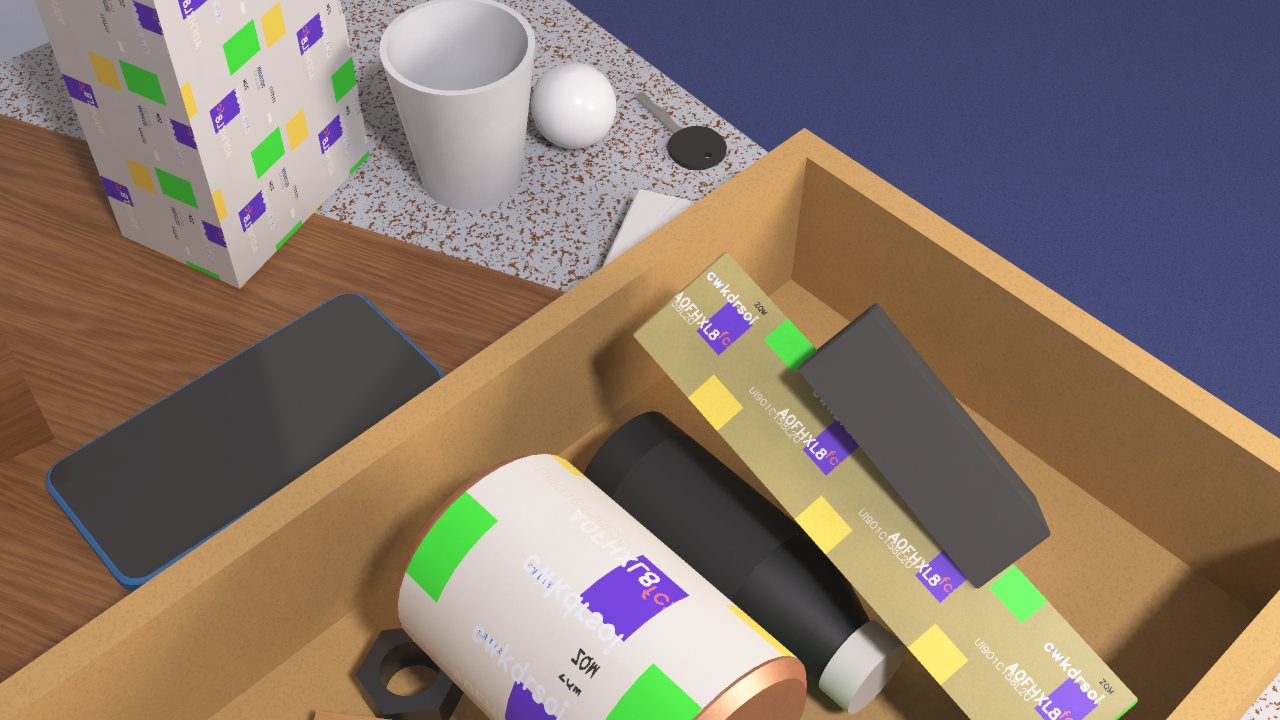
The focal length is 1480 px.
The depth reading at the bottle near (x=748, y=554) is 50.3 centimeters.
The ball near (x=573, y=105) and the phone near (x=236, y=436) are 21.4 centimeters apart.
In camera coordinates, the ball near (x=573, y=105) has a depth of 67.3 centimeters.
